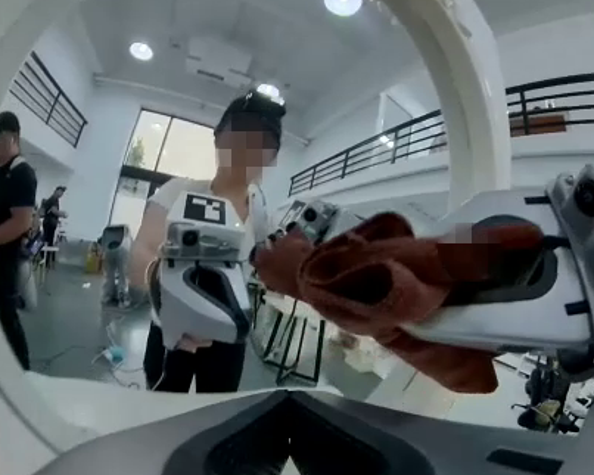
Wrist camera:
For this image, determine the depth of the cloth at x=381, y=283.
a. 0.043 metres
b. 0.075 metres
b. 0.075 metres
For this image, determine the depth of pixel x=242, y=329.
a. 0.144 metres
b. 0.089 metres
a. 0.144 metres
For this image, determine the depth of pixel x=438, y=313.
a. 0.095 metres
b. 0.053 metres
a. 0.095 metres
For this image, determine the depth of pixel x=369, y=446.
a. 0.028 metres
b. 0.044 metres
b. 0.044 metres
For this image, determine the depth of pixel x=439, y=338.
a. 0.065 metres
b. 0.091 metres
b. 0.091 metres
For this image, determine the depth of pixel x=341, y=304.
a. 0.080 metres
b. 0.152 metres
a. 0.080 metres
